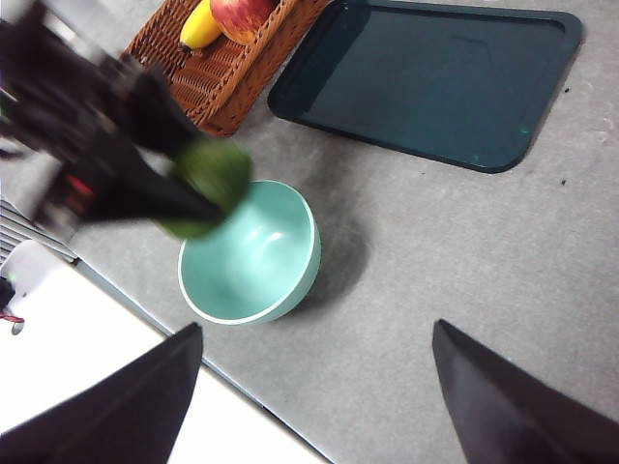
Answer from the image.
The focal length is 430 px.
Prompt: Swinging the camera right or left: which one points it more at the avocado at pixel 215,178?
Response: Left.

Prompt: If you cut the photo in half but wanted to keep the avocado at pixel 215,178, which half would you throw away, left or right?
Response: Right.

